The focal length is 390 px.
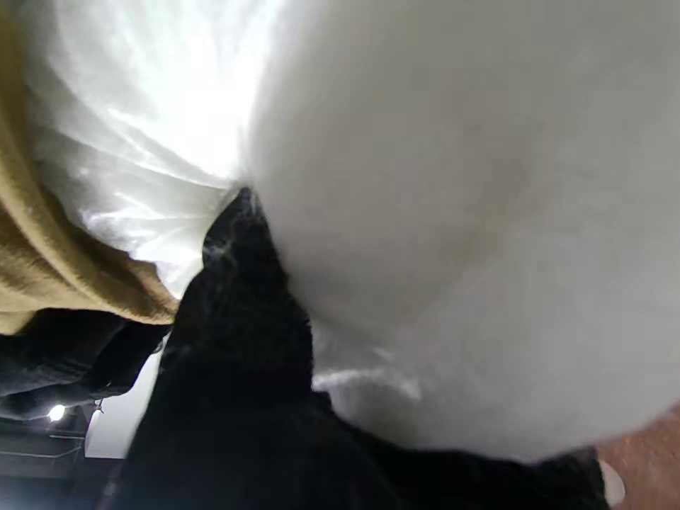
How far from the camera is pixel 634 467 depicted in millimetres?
318

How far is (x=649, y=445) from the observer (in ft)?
1.039

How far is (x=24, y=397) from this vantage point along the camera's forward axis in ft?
0.538

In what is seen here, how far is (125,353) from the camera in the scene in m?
0.178

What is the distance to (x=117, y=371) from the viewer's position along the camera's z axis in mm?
174
